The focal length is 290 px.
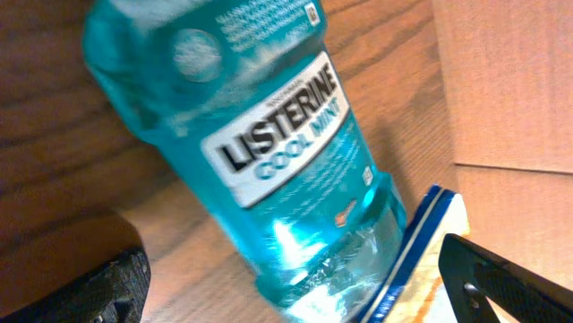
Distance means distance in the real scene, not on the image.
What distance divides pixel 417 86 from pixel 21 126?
0.21 m

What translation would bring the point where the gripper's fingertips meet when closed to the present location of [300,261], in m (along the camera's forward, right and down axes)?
(0.009, 0.006, 0.001)

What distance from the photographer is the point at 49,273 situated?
85 mm

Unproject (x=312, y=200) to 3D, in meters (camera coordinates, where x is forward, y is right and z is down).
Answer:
(0.100, 0.010, 0.014)

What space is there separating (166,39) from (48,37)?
0.04 meters

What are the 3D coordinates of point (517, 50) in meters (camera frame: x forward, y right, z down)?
(0.182, 0.148, -0.069)

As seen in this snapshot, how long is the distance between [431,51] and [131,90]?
215 millimetres

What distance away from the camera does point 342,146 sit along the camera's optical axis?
10.7cm

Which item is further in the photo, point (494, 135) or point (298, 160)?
point (494, 135)

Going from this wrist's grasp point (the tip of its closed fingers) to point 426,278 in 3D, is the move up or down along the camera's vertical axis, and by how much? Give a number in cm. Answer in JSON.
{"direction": "down", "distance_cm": 2.2}

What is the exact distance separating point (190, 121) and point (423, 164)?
19.4 centimetres

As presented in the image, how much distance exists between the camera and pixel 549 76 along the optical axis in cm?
17.8

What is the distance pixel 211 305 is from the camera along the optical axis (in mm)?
119

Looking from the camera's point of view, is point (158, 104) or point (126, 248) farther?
point (126, 248)

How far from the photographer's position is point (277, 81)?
0.09m

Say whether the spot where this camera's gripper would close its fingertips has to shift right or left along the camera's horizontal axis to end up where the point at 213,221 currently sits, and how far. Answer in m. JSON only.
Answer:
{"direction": "left", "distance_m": 0.028}

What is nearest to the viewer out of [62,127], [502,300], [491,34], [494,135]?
[502,300]

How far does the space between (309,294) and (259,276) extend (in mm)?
20

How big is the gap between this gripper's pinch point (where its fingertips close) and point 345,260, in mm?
30

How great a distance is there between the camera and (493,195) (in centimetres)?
24.5

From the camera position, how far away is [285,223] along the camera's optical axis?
0.10m

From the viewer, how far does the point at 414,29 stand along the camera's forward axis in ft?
0.66

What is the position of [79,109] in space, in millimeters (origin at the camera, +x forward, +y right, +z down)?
(87, -62, -15)

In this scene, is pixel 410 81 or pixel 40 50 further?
pixel 410 81

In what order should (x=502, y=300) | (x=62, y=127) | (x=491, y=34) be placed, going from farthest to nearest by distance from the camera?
(x=491, y=34) → (x=62, y=127) → (x=502, y=300)

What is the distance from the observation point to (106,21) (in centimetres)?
6.9
